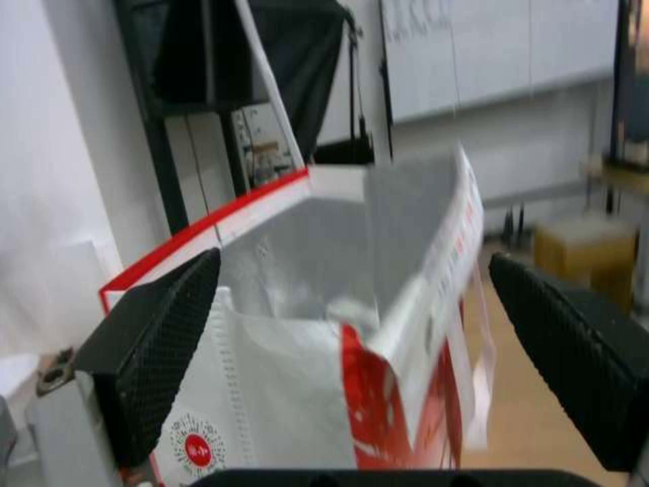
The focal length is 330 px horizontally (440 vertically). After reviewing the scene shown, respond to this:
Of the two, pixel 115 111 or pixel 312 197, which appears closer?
pixel 312 197

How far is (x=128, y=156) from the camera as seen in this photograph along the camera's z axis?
86.1cm

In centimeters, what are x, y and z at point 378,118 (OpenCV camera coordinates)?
(40.6, -70.6, 238.5)

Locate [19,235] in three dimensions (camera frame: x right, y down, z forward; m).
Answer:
(-0.708, -0.022, 0.759)

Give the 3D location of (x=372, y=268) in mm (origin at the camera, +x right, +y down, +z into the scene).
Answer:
(63, 20, 420)

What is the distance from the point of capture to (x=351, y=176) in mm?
403

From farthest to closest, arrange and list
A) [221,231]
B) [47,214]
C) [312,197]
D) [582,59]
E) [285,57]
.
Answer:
[582,59]
[285,57]
[47,214]
[312,197]
[221,231]

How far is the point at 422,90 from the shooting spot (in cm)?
219.3

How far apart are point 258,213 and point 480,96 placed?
225.8 centimetres

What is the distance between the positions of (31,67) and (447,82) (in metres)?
2.150

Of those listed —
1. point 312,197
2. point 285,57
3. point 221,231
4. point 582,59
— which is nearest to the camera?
point 221,231

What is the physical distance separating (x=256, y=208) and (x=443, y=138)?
2.434m

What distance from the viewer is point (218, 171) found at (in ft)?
4.111

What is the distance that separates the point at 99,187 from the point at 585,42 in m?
2.713

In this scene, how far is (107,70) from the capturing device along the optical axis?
2.729 feet

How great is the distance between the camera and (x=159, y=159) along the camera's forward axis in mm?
859

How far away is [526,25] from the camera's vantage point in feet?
6.686

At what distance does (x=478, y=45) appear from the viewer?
6.846 ft

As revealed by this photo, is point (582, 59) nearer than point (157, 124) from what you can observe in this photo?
No

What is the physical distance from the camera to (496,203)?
2.641 metres

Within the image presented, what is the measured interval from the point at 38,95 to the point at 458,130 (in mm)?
2498

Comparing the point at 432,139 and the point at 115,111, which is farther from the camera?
the point at 432,139

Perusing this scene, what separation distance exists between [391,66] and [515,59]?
31.81 inches
